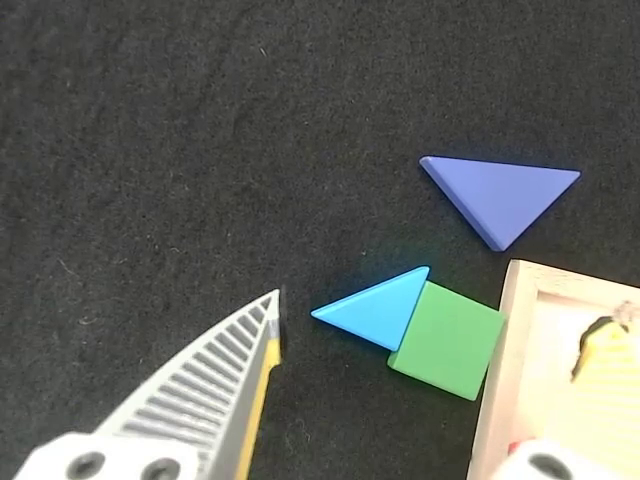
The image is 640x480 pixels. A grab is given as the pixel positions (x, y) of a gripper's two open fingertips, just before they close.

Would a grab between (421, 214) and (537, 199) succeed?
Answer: No

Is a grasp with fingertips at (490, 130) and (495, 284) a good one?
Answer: Yes

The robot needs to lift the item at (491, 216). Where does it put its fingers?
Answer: [[482, 133], [502, 277]]

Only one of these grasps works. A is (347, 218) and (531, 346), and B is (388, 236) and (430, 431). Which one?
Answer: B

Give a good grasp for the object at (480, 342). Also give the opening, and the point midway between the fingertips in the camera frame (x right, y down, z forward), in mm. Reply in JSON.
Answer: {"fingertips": [[369, 389], [449, 249]], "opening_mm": 61, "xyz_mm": [38, 32, 172]}

